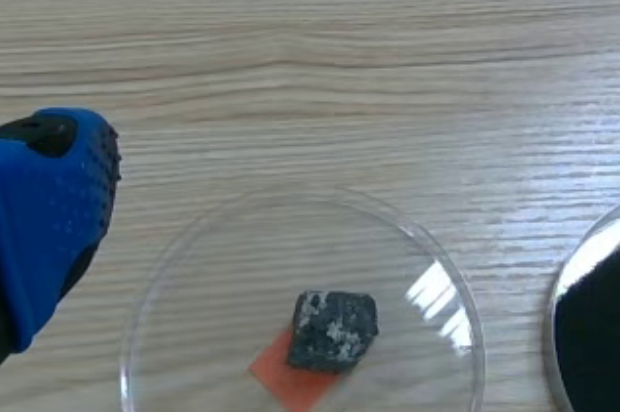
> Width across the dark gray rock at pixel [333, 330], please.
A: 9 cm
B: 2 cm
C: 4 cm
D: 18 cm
B
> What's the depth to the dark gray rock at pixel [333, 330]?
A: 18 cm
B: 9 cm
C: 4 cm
A
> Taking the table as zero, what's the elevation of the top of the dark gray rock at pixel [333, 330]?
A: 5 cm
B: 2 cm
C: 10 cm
B
